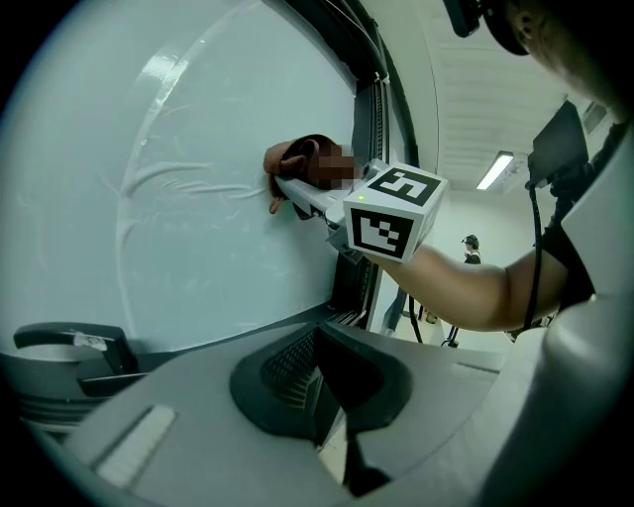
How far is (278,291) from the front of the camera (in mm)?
246

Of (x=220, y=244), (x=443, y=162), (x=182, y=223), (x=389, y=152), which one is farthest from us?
(x=443, y=162)

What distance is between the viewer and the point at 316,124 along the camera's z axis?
250 mm

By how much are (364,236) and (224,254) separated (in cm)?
16.3

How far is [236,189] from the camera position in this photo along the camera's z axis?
166 mm

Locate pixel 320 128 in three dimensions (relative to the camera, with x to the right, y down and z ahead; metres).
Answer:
(0.006, -0.260, 0.261)

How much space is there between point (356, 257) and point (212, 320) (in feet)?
0.743

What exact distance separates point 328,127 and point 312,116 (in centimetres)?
5.5

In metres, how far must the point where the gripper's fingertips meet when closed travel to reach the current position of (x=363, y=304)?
0.272

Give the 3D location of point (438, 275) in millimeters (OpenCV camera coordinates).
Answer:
(150, 30, 156)

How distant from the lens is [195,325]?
0.469ft

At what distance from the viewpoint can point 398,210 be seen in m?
0.097

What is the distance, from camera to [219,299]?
0.168 meters

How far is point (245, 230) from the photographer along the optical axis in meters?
0.185

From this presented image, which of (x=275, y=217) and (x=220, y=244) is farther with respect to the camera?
(x=275, y=217)

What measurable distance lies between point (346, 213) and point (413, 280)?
0.128 meters

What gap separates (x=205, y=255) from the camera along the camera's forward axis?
15.0cm

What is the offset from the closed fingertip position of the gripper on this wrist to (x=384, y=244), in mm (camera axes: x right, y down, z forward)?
(54, -61, 20)

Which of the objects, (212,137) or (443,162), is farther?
(443,162)

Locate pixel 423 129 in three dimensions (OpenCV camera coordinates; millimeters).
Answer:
(1282, -1492, 1277)

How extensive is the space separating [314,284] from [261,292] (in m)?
0.134

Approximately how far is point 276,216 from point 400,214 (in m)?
0.176

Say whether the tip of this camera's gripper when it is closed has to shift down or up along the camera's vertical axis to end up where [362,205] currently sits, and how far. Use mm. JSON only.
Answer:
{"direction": "up", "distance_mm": 90}

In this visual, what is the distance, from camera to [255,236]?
0.199 m

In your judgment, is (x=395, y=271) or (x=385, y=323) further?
(x=385, y=323)

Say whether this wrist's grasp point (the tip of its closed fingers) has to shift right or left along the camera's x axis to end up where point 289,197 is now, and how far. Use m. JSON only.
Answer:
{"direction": "left", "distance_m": 0.045}

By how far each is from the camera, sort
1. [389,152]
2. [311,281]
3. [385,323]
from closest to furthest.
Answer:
[311,281] → [389,152] → [385,323]
